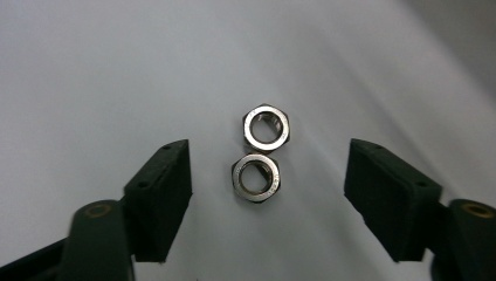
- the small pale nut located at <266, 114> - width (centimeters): 2
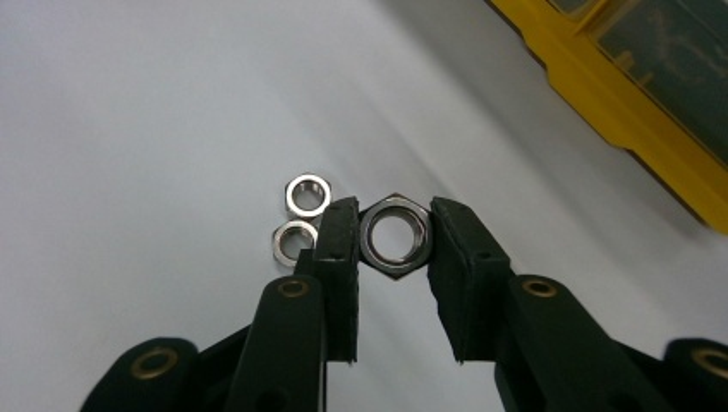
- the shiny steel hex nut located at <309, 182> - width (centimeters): 2
